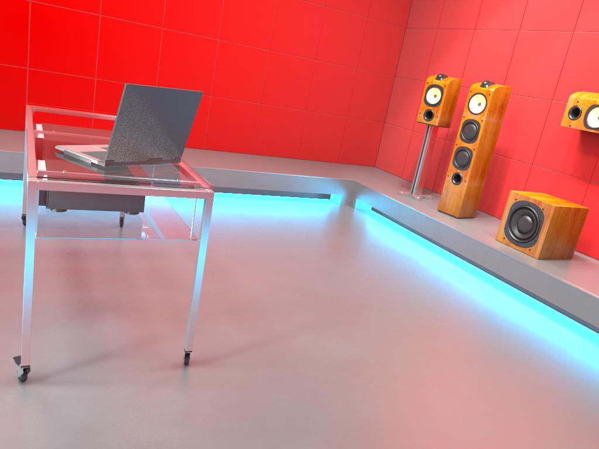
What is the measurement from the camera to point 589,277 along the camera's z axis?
314 cm

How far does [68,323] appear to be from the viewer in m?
2.05

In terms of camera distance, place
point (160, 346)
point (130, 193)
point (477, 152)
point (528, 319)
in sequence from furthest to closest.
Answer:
point (477, 152) → point (528, 319) → point (160, 346) → point (130, 193)

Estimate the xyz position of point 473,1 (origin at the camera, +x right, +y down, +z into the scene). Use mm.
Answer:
(1561, -2002, 4654)

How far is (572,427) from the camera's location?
6.57 ft

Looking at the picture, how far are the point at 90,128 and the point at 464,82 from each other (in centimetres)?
351

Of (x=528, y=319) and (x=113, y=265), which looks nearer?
(x=113, y=265)

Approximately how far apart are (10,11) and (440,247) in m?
3.74

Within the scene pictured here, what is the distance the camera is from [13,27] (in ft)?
12.9

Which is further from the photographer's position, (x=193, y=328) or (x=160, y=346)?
(x=160, y=346)

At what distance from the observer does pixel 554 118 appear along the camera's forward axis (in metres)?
3.91

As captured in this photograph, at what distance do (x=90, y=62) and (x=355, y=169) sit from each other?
8.91 ft

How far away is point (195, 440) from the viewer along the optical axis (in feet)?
5.12

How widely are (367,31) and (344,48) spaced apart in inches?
12.1

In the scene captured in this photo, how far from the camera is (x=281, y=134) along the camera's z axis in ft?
17.2

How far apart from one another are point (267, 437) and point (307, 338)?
69 centimetres

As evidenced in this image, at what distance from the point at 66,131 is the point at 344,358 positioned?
1.51 meters

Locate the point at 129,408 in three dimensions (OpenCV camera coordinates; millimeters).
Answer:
(-538, 582, 1642)

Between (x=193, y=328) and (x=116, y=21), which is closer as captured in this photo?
(x=193, y=328)

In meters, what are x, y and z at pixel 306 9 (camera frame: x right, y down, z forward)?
(0.07, -2.04, 4.92)

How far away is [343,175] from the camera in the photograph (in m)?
4.98

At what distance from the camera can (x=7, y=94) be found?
407cm

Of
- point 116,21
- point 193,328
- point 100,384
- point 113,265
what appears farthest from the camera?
point 116,21
